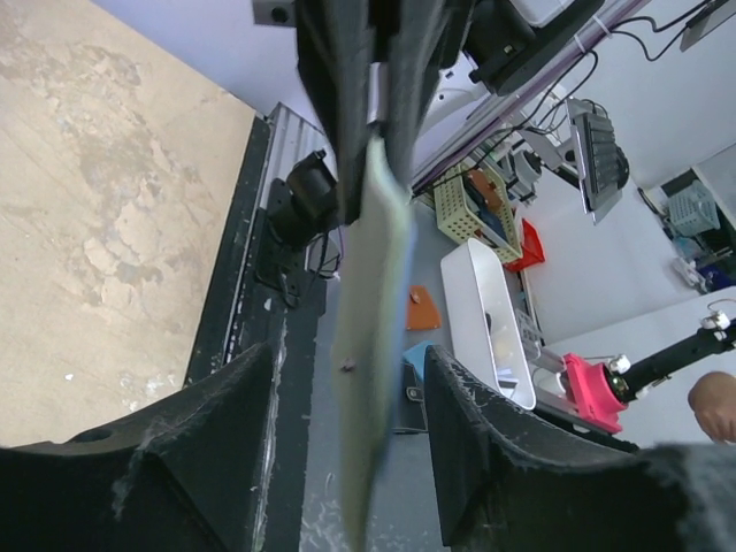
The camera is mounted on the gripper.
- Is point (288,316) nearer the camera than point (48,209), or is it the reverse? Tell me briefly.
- Comparing how far point (288,316) and point (48,209) are from the camera, the nearer is point (48,209).
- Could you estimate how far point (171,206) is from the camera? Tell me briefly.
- The camera sees point (171,206) at a depth of 0.550 m.
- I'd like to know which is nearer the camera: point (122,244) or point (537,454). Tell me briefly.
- Of point (537,454) and point (122,244), the one nearer the lens is point (537,454).
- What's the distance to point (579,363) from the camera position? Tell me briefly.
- The distance between the lens and point (579,363) is 1.013 m.
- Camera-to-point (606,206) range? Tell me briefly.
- The distance between the lens and point (606,206) is 0.784 m.
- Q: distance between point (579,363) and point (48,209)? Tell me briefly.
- A string stretched from point (579,363) to point (48,209) would measure 1.012 m.
